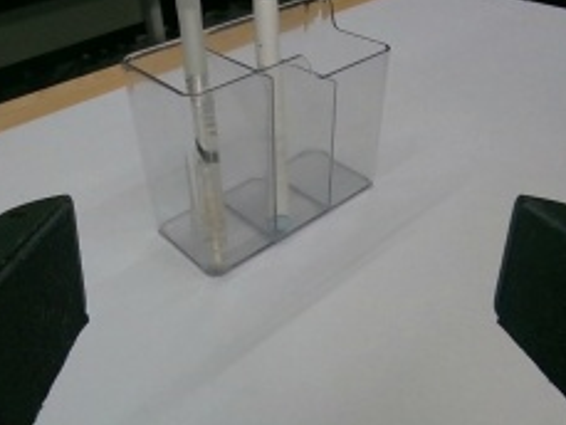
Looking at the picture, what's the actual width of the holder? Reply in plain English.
It measures about 13.3 cm.

